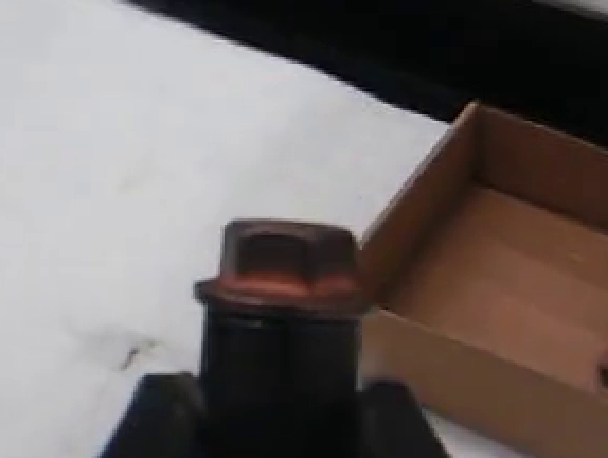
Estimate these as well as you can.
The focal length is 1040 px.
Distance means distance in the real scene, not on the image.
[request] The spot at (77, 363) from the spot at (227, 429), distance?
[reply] ~14.6 inches
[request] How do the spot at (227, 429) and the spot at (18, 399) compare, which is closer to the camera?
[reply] the spot at (227, 429)
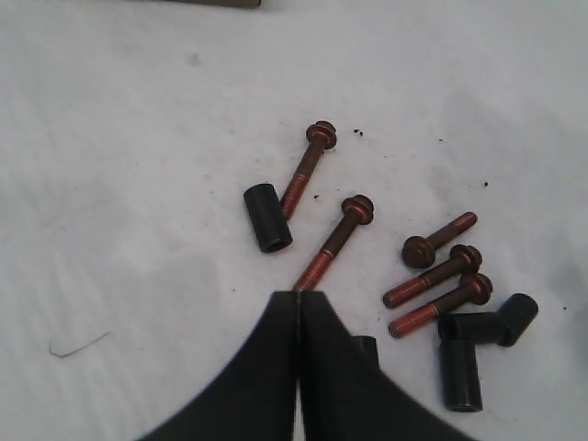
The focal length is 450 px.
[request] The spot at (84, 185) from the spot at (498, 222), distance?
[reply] ~10.5 inches
